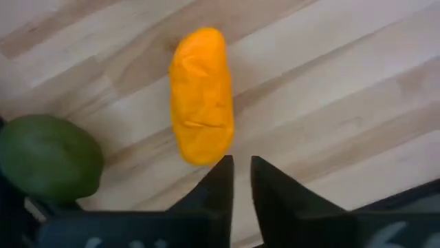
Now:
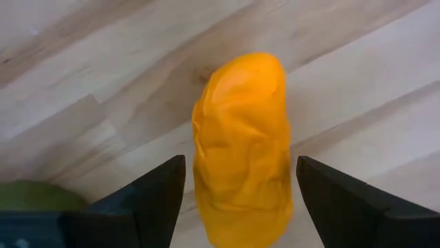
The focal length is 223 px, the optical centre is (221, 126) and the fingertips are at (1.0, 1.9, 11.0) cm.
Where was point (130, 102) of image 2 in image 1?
[122, 62]
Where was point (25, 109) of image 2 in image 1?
[46, 65]
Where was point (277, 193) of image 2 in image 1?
[221, 116]
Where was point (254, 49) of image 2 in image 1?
[206, 26]
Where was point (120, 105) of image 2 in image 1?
[114, 64]
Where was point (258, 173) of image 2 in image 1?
[208, 100]
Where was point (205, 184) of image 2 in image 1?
[176, 110]
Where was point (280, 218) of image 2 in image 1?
[225, 134]
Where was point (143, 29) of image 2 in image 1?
[130, 10]
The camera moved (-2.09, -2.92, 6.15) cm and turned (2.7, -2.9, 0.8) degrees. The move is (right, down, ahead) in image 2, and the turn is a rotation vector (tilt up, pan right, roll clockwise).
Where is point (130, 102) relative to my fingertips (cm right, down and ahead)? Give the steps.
Same point in image 1: (122, 62)
Lens distortion: small
Corrected for the turn = (122, 62) rotated by (-2.7, 2.9, -0.8) degrees = (136, 76)
Shift in y = 76 - 102 = -26 px
Pixels from centre = 76 - 126 = -50 px
Depth = (focal length * move down - pixels from centre * move ahead) / shift = (223 * (-2.92) - (-50) * 6.15) / (-26) = (-651.16 - (-307.5)) / (-26) = -343.66 / (-26) = 13.2 cm
Right of the camera = (x - centre x) * depth / focal length = (130 - 221) * 13.2 / 223 = -5.4 cm
Down from the camera = (y - centre y) * depth / focal length = (102 - 126) * 13.2 / 223 = -1.4 cm
Offset = (right, down, depth) - fingertips = (-5.4, -1.4, 13.2) - (1.0, 1.9, 11.0) = (-6.4, -3.3, 2.2) cm
Would the fingertips close on that exact spot? no
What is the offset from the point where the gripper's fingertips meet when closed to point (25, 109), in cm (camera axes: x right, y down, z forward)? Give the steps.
Same point in image 1: (46, 65)
Lens distortion: small
Corrected for the turn = (46, 65) rotated by (-2.7, 2.9, -0.8) degrees = (65, 80)
Shift in x = 65 - 25 = 40 px
Pixels from centre = 65 - 221 = -156 px
Depth = (focal length * move right - pixels from centre * move ahead) / shift = (223 * (-2.09) - (-156) * 6.15) / 40 = (-466.07 - (-959.4)) / 40 = 493.33 / 40 = 12.3 cm
Right of the camera ~ -11.0 cm
Down from the camera ~ -0.9 cm
Offset = (right, down, depth) - fingertips = (-11.0, -0.9, 12.3) - (1.0, 1.9, 11.0) = (-12.0, -2.8, 1.3) cm
Would the fingertips close on that exact spot? no
